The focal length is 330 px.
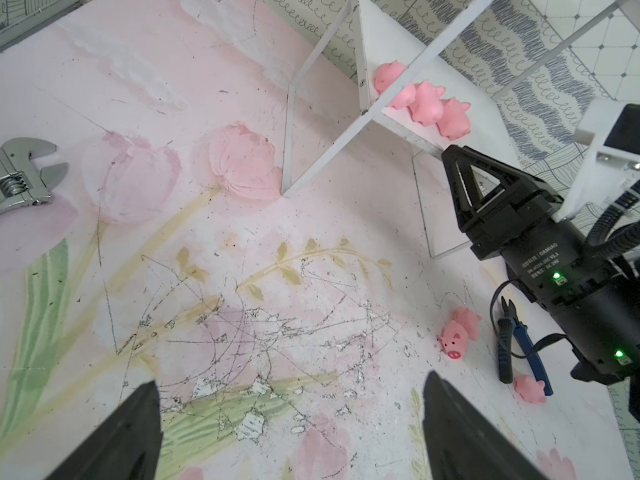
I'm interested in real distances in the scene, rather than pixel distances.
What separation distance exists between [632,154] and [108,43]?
0.49 meters

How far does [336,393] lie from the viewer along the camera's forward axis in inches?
14.04

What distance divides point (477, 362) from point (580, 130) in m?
0.36

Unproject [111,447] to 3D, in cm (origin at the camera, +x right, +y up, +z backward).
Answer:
(-4.6, -4.2, -7.1)

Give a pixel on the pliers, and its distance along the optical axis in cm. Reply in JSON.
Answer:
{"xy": [525, 350], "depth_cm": 60.8}

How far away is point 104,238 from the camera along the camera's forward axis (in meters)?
0.27

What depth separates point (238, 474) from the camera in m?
0.27

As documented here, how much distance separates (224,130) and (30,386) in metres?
0.30

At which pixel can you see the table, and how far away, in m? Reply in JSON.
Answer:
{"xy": [187, 234], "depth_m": 0.319}

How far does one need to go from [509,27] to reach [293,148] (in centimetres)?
42.0

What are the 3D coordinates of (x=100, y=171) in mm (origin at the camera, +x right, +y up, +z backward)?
(-207, 61, -288)

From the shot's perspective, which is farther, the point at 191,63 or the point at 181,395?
the point at 191,63

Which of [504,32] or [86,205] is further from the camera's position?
[504,32]

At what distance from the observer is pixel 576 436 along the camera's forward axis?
607mm

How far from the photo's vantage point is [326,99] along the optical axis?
558 mm

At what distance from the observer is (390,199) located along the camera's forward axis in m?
0.56

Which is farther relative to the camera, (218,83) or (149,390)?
(218,83)

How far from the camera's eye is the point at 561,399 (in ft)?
2.06

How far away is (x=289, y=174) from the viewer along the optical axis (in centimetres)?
43.3
